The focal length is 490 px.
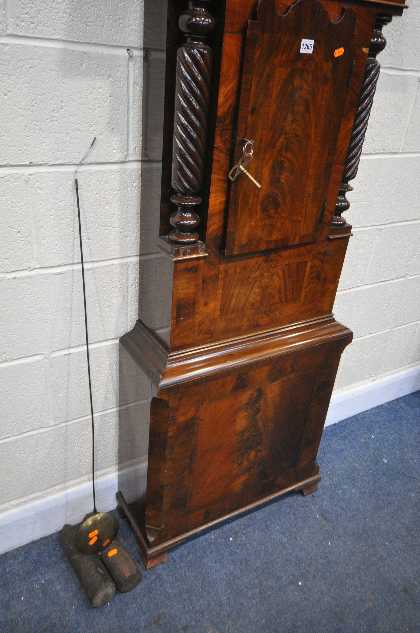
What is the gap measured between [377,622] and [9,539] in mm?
1063

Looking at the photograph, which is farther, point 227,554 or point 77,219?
point 227,554

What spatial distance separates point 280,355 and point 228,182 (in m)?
0.51

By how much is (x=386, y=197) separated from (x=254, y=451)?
97 centimetres

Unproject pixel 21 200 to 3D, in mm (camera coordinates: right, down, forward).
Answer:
(-410, -252, 1054)

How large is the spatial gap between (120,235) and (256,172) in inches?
14.5

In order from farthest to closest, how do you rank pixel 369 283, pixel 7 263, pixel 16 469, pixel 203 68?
1. pixel 369 283
2. pixel 16 469
3. pixel 7 263
4. pixel 203 68

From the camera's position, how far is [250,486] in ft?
5.01

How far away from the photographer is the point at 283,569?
1.44 meters

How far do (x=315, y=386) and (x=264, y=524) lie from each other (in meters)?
0.49

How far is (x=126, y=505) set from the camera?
4.96 feet

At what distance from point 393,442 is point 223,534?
873mm

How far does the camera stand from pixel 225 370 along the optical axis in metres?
1.23

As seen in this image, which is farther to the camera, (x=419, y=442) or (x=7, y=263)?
(x=419, y=442)

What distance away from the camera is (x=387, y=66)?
1437 mm

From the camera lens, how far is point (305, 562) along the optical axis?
1.47 m

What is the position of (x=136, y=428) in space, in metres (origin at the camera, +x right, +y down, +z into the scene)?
(-0.20, 0.31, 1.36)

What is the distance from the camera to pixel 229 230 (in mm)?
1093

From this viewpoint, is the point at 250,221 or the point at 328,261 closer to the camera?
the point at 250,221

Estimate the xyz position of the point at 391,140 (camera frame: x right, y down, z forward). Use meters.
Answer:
(0.59, -0.57, 1.58)

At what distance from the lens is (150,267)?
119 cm

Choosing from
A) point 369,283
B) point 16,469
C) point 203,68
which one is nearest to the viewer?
point 203,68

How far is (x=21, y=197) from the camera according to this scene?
1052 millimetres
